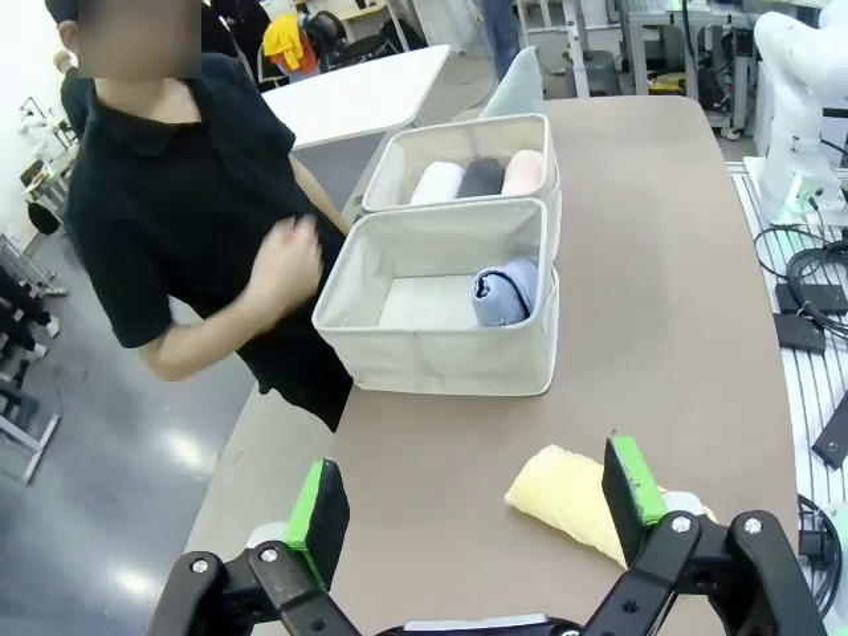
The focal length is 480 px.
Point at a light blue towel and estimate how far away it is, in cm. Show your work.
Location: (505, 290)
Edges: (505, 265), (505, 325)
Span in the image = 325 − 265 = 60 px
True span ≈ 6.3 cm
Distance = focal length × true span / span in the image = 480 × 6.3 / 60 = 50.4 cm
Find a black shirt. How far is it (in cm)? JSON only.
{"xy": [175, 206], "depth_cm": 57.0}
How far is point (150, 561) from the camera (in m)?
1.569
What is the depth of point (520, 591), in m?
0.450
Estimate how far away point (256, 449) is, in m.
1.774
